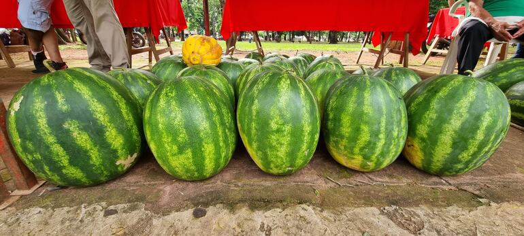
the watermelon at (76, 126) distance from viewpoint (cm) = 64
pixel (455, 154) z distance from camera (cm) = 69
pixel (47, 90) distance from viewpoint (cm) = 64
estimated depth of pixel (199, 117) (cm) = 67
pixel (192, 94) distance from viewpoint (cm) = 68
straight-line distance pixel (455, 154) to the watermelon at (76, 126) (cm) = 89
